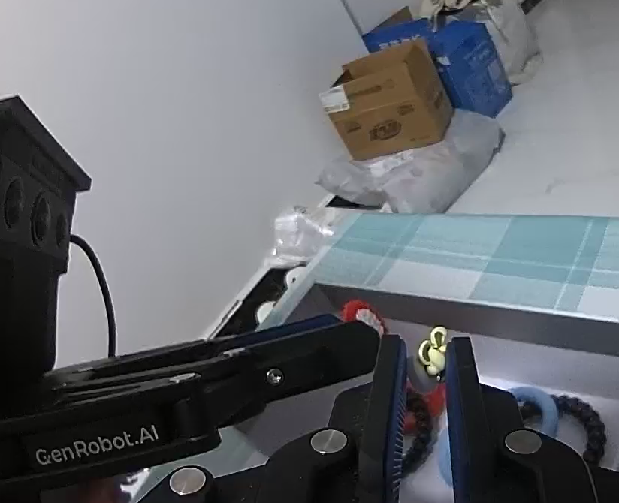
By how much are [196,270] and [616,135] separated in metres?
1.05

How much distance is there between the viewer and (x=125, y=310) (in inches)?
38.37

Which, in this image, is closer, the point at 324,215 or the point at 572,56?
the point at 324,215

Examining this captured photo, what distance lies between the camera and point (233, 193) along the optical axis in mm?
1099

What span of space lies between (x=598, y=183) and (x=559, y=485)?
0.97 m

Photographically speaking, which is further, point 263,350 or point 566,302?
point 566,302

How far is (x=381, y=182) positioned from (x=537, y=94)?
620 millimetres

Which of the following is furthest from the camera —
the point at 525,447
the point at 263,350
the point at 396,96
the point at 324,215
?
the point at 324,215

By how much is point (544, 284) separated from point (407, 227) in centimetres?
13.5

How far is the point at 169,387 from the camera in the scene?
0.10 m

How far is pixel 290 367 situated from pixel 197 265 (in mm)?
973

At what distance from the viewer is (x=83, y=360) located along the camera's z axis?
0.92 meters

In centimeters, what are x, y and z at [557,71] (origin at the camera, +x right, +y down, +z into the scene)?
(78.6, -59.8, 127.8)

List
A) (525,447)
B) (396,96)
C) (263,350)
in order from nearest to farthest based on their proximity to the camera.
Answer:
(525,447) → (263,350) → (396,96)

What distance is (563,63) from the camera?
4.255 ft

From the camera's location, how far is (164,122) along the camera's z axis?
97.3cm

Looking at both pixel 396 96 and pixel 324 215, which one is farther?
pixel 324 215

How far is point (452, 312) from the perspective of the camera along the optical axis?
196 millimetres

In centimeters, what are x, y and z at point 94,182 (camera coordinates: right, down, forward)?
(-46.4, -13.6, 90.1)

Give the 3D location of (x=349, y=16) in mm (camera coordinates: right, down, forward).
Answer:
(88, -682, 1228)

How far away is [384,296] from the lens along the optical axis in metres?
0.22

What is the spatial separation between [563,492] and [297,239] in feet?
3.48

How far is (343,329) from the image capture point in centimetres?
14.4
